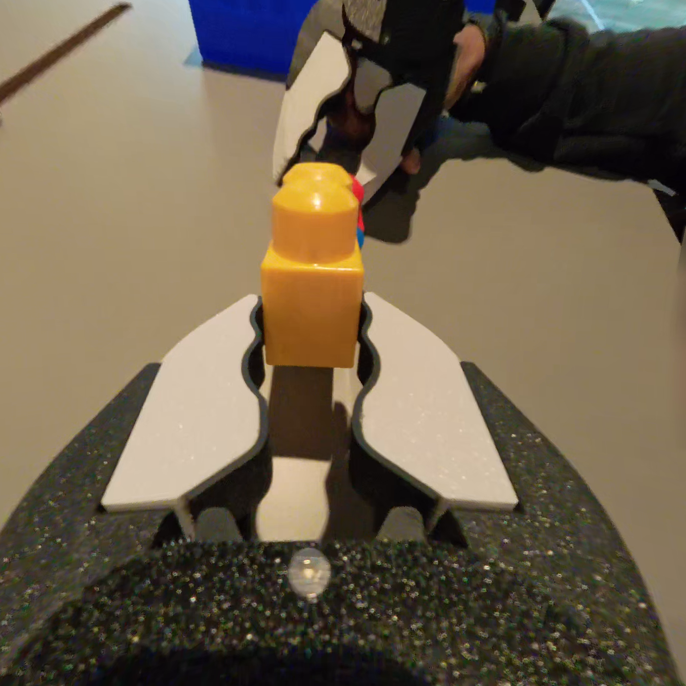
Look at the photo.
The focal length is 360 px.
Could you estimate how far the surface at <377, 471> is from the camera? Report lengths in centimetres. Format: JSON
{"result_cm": 7.2}
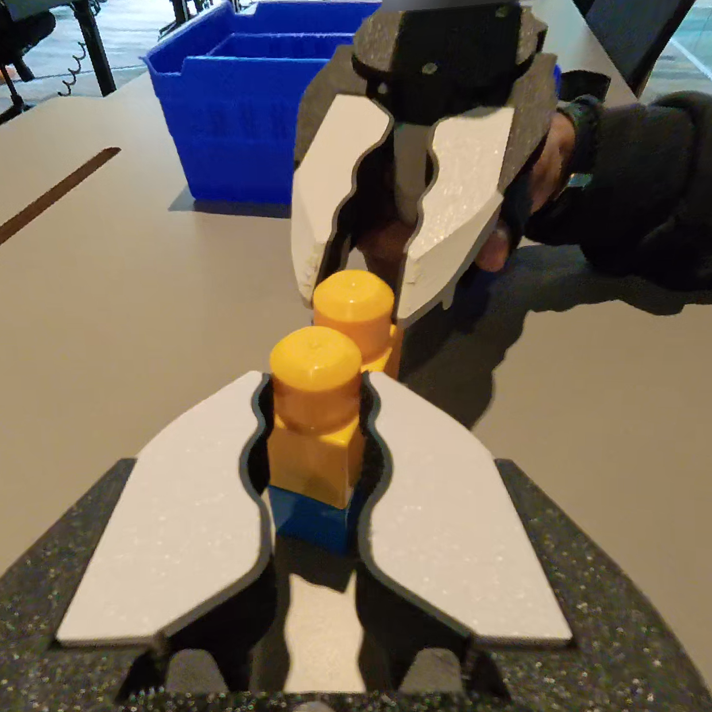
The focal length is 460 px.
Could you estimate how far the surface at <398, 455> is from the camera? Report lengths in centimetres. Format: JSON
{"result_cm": 9.7}
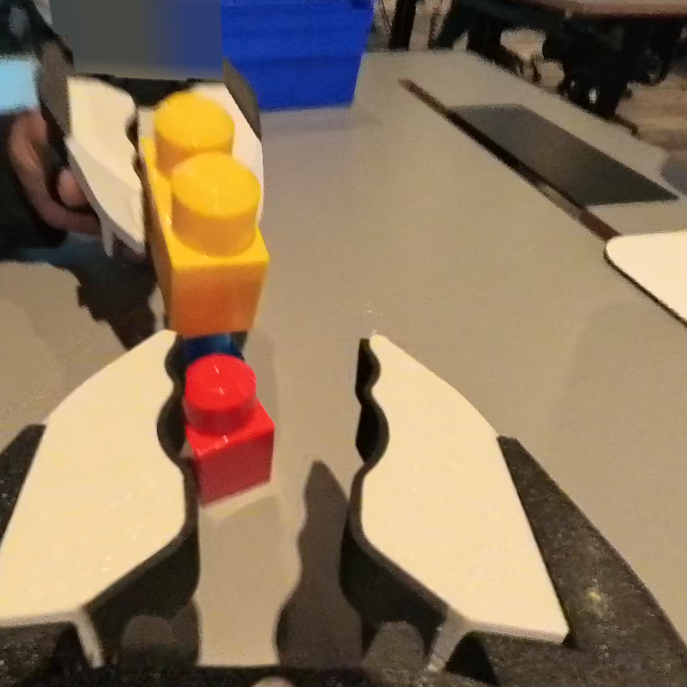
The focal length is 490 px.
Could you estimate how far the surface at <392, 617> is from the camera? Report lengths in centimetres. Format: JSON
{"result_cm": 7.0}
